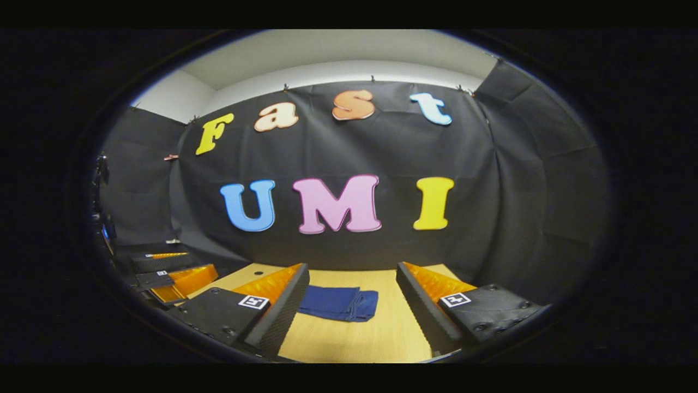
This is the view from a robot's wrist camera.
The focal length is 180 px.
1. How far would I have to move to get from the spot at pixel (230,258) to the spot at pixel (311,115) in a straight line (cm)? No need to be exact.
The distance is about 96 cm.
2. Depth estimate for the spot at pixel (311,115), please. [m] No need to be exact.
Somewhere near 0.70 m.
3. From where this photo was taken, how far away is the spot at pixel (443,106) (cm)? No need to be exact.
Looks like 66 cm.
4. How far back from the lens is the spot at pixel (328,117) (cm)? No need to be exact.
Depth: 70 cm.
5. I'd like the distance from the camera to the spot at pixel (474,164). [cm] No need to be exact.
Approximately 68 cm.
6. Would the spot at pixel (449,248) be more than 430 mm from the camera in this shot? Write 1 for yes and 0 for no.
1
